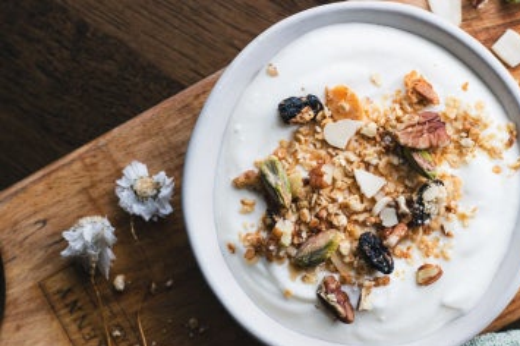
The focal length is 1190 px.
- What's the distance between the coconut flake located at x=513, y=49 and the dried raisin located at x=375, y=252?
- about 12.0cm
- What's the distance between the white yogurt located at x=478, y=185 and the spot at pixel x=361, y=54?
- about 6.8cm
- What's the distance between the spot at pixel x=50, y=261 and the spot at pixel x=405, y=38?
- about 17.7cm
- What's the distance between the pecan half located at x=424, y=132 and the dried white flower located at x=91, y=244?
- about 14.6cm
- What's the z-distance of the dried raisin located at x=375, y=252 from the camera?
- about 44.4cm
